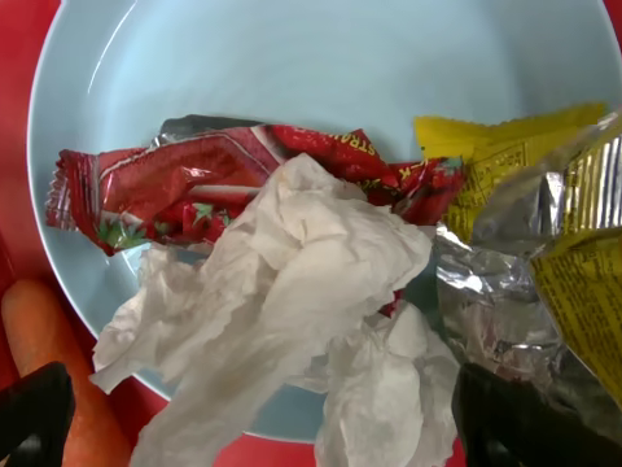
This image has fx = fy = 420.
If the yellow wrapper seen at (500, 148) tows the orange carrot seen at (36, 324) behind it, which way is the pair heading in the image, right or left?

right

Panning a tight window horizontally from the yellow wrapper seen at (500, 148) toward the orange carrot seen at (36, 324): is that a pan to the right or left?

left

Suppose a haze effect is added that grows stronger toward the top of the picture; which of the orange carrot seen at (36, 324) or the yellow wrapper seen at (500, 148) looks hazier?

the yellow wrapper

